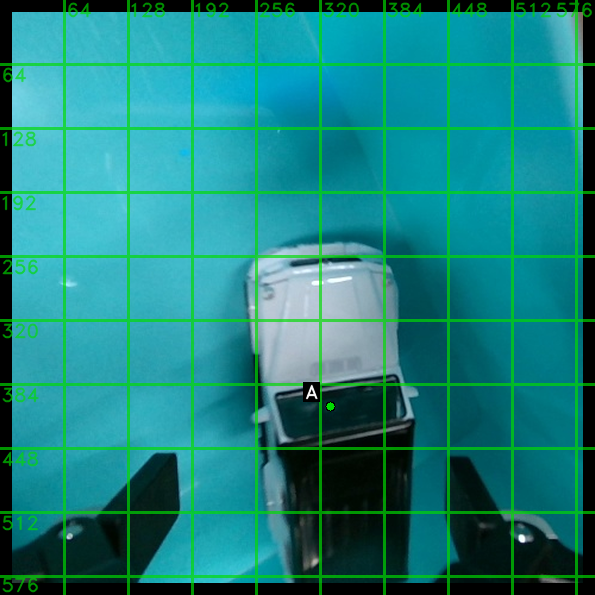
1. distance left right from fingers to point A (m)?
0.005 m to the right
